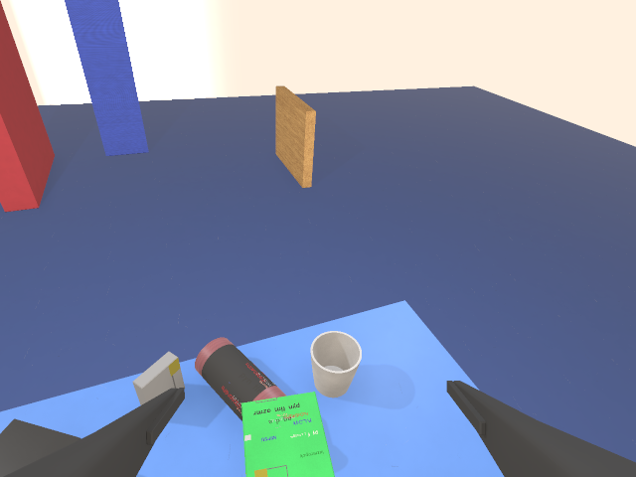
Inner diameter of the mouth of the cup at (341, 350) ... 5.6 cm
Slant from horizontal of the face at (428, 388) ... 0 deg
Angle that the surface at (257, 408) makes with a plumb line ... 90 deg
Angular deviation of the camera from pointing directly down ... 55 deg
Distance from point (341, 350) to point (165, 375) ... 20.8 cm
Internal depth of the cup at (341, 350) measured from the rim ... 5.6 cm
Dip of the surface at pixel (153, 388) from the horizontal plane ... 90 deg
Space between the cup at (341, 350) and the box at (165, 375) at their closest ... 15.0 cm
